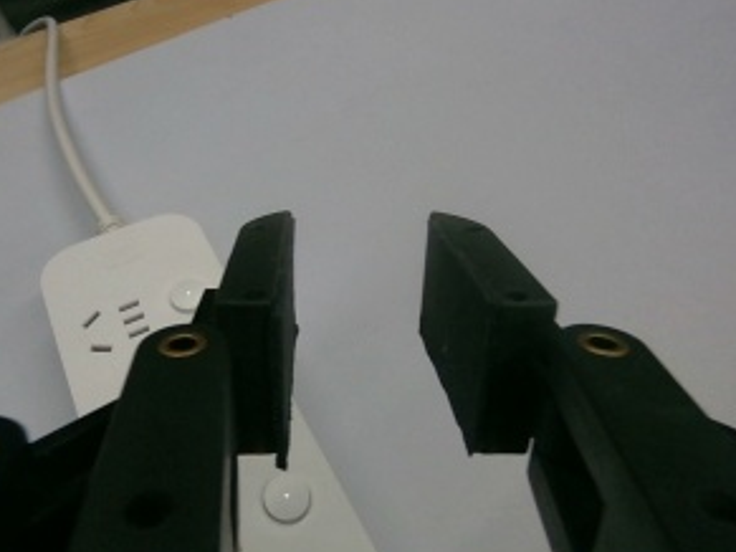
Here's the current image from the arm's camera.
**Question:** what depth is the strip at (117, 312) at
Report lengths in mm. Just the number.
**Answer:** 197

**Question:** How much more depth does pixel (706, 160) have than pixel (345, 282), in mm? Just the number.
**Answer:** 69

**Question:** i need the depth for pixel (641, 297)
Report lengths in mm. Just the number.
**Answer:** 266

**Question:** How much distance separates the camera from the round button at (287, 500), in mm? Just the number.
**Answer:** 162

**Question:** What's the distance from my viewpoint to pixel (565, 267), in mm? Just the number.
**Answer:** 273

